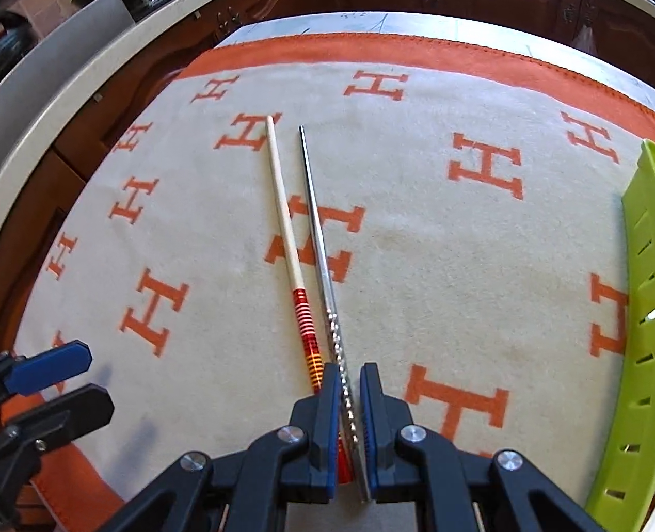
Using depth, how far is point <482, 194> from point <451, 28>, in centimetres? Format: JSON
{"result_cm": 27.2}
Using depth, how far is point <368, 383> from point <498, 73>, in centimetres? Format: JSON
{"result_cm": 27.4}
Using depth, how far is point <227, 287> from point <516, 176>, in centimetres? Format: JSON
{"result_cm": 17.8}
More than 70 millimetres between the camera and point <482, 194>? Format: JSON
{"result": true}
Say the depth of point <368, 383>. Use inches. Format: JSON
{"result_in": 4.1}
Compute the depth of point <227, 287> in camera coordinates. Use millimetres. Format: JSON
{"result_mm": 165}
